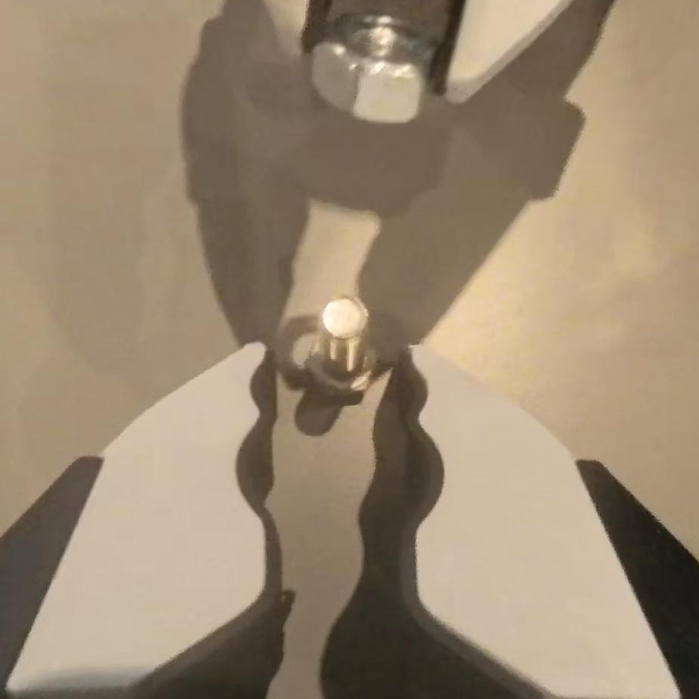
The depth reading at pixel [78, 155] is 16.5 cm.
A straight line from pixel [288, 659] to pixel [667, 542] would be 8.7 cm long.
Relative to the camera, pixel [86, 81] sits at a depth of 17.1 cm.
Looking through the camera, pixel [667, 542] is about 7.9 cm away.
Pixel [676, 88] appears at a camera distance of 17.3 cm.
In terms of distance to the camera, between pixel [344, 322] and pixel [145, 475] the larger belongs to pixel [344, 322].
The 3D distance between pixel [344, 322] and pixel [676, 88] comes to 12.5 cm.
